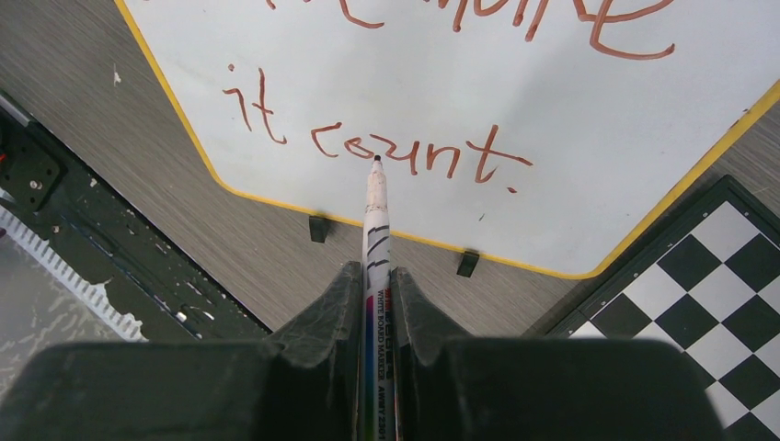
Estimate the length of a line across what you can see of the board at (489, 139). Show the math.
Real span ~ 36.2 cm
Edge pixels: (192, 139), (736, 139)
Span in pixels = 736 - 192 = 544 px
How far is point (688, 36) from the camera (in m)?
0.165
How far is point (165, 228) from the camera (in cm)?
43.0
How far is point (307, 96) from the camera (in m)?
0.257
